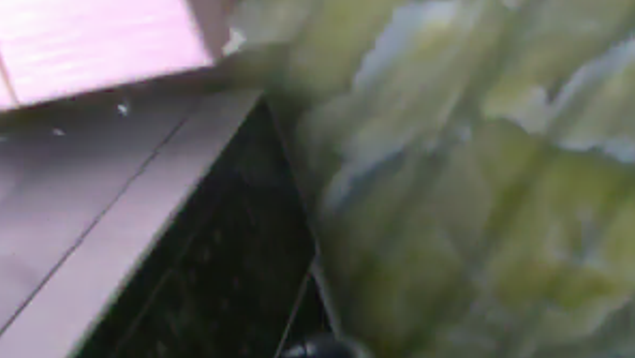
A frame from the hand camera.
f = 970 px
How far does the camera sit from pixel (631,58)? (in inches)
Approximately 16 inches.
What's the z-distance of pixel (168,35) from the camera? (in inches)
I'd say 14 inches.
Between pixel (631,58) and pixel (168,35), how far is it? (in inches)
Roughly 7 inches.
Does pixel (129,275) lie farther from the camera than pixel (477,5)? Yes or no?
no
Which of pixel (316,311) or pixel (149,37) is the shorter distance from the camera?
I'd say pixel (149,37).
What's the camera's distance to pixel (367,294)? (in inches)
18 inches, roughly.
How much distance lies between pixel (129,275) and pixel (367,294), point to point? (in inches)
Roughly 8 inches in a straight line.
Quick check: how far is pixel (149,37) from pixel (477,5)? (in inches)
Estimated: 5 inches.
